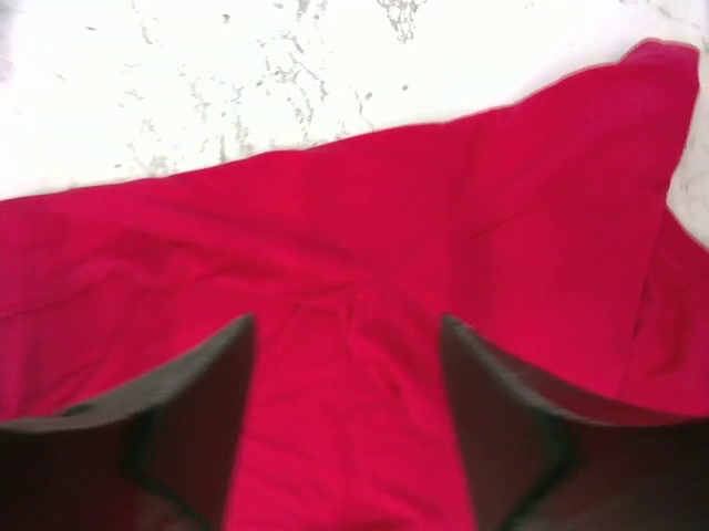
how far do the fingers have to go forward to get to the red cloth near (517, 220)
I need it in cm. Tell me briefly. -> I'd say 11.3 cm.
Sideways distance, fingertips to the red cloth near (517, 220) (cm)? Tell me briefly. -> 10.5 cm to the right.
